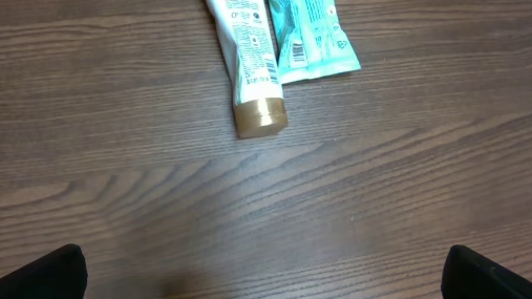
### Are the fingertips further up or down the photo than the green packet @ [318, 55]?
down

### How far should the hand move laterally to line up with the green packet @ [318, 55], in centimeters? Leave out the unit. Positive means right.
6.0

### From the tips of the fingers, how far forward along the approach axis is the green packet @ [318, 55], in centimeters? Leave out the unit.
27.4

